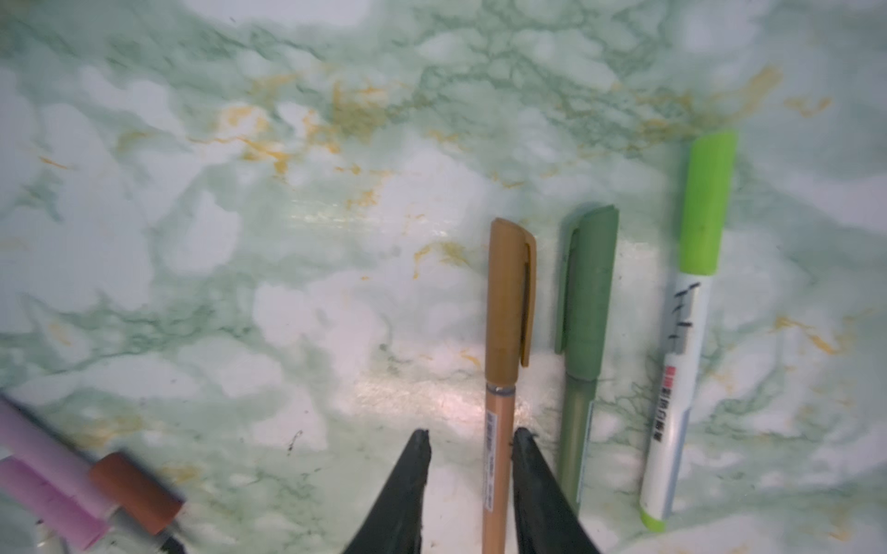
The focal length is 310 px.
### Is the statement 'the dark green pen seen at (589,252) is to the left of the gripper, as the camera sees it' true or false?
false

### With the camera turning rightward, would whatever is at the centre of the current view leave the shot later or earlier than the dark green pen seen at (589,252)?
earlier

